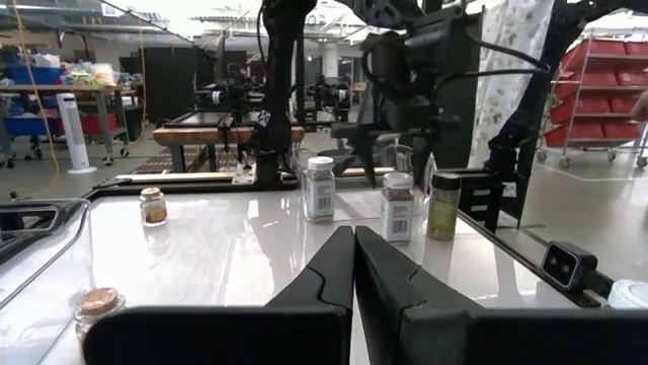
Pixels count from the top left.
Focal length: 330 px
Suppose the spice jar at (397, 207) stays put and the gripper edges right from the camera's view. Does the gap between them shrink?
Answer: yes
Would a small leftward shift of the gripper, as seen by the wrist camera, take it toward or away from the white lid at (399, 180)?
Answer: away from
